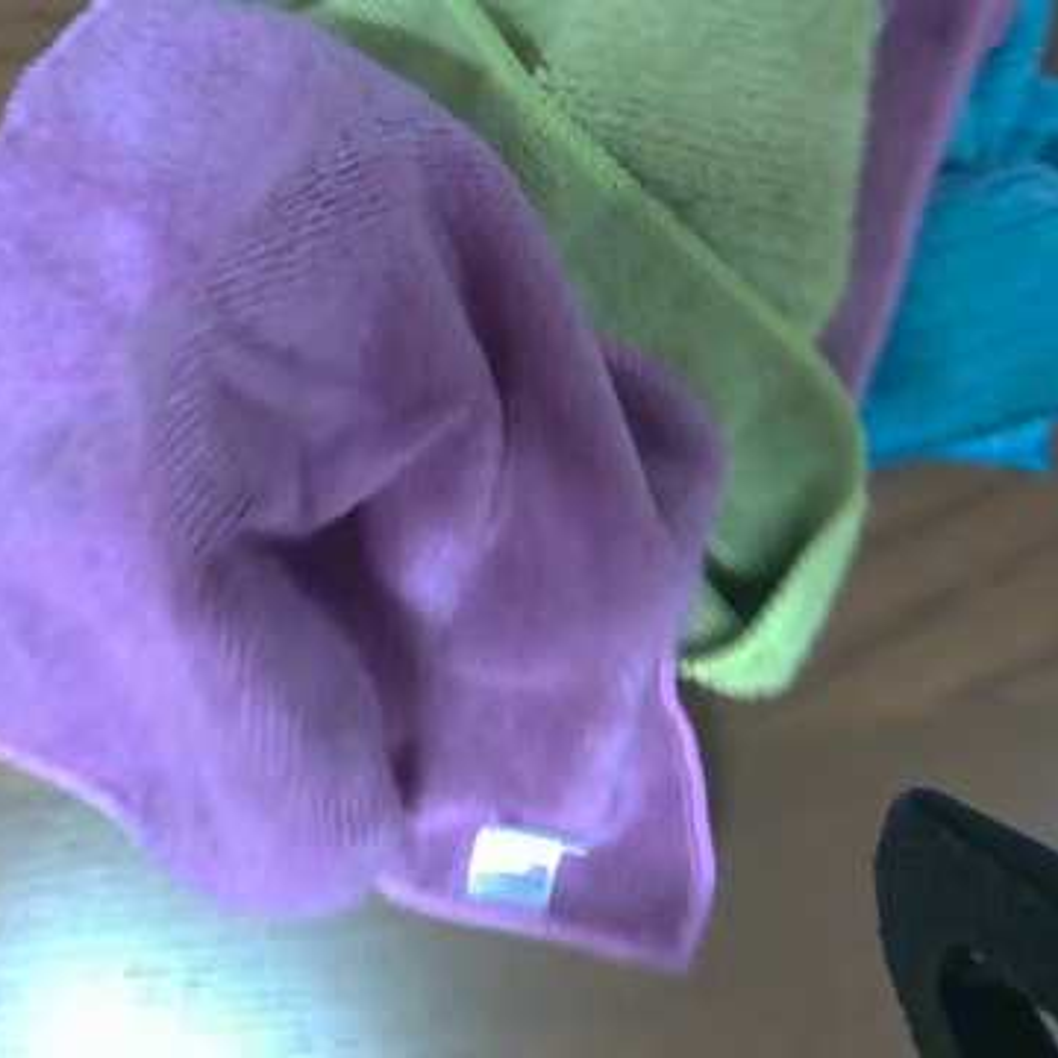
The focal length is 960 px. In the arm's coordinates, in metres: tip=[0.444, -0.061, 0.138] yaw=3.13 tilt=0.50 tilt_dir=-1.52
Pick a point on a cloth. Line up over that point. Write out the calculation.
Cloth: pixel (271, 574)
Spot straight below the gripper: (415, 721)
Offset right in the picture ≈ -0.023 m
Offset up in the picture ≈ 0.031 m
Picture right, in the arm's axes = (cos(yaw), sin(yaw)) = (cos(3.13), sin(3.13)) = (-1.000, 0.012)
Picture up, in the arm's axes = (-sin(yaw), cos(yaw)) = (-0.012, -1.000)
Move = offset right × picture right + offset up × picture up = -0.023 × (-1.000, 0.012) + 0.031 × (-0.012, -1.000) = (0.023, -0.031) m
Target = tip + move = (0.444, -0.061) + (0.023, -0.031) = (0.467, -0.092) m
Distance to move = √(0.023² + (-0.031)²) = 0.039 m
Already lined up (within 0.02 m)? 0.039 ≥ 0.02, so no
